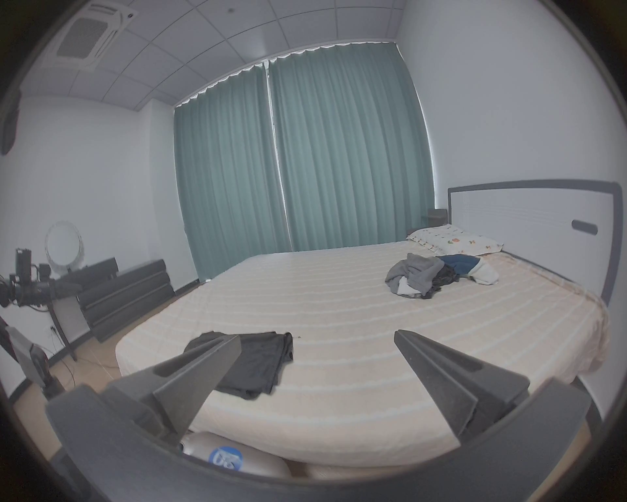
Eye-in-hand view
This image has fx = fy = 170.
Pixel x=313, y=239 closer than 1000 mm to the lens? Return a boolean.
Answer: False
which is nearer, pixel x=308, y=219 or pixel x=315, y=288
Answer: Pixel x=315, y=288.
Which is nearer to the camera, would you say: pixel x=359, y=311 or pixel x=205, y=225?
Answer: Pixel x=359, y=311.
For this image, determine the depth of pixel x=460, y=313.
Answer: Approximately 425 mm.
If you measured straight from pixel x=205, y=225 to pixel x=359, y=311 with a ruler, what would you get?
Answer: Approximately 2310 mm.
